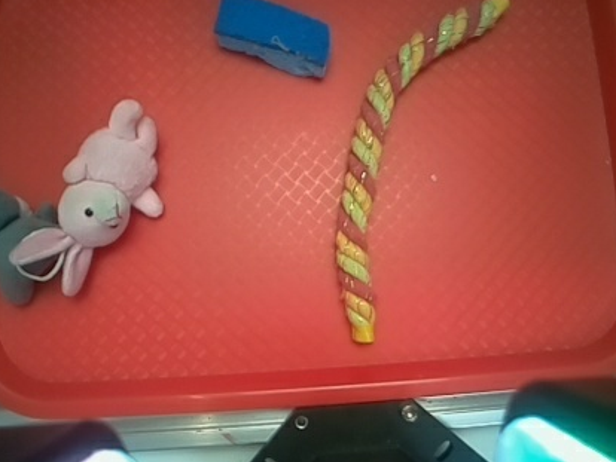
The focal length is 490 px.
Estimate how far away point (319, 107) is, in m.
0.29
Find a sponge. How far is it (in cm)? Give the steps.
Location: (271, 30)
Opposite edges: (218, 15), (328, 55)
Size in the image = √((328 - 218)² + (55 - 15)²) = 117 px
Real size ≈ 6.8 cm
Distance = focal length · real size / size in the image = 490 · 6.8 / 117 = 28.5 cm
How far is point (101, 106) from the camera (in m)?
0.29
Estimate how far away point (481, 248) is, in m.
0.28
